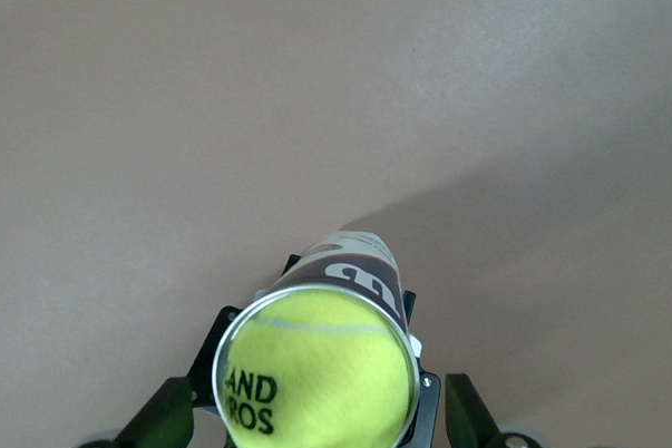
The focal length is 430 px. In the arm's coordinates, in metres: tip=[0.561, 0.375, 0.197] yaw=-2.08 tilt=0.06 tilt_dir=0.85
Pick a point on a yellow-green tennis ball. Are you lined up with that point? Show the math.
Yellow-green tennis ball: at (314, 401)
Going straight down, the gripper lands at: (319, 382)
Gap right in the image ≈ 0.002 m
Gap up in the image ≈ 0.005 m (measured in the arm's xy plane; from this camera angle, the point appears below the landing spot)
Image right, in the arm's axes = (cos(yaw), sin(yaw)) = (cos(-2.08), sin(-2.08)) = (-0.487, -0.873)
Image up, in the arm's axes = (-sin(yaw), cos(yaw)) = (0.873, -0.487)
Move = gap right × image right + gap up × image up = 0.002 × (-0.487, -0.873) + 0.005 × (0.873, -0.487) = (0.003, -0.004) m
Goal = tip + move = (0.561, 0.375) + (0.003, -0.004) = (0.564, 0.371) m
Length of the move = √(0.003² + (-0.004)²) = 0.005 m
Lined up (within 0.02 m)? 0.005 < 0.02, so yes
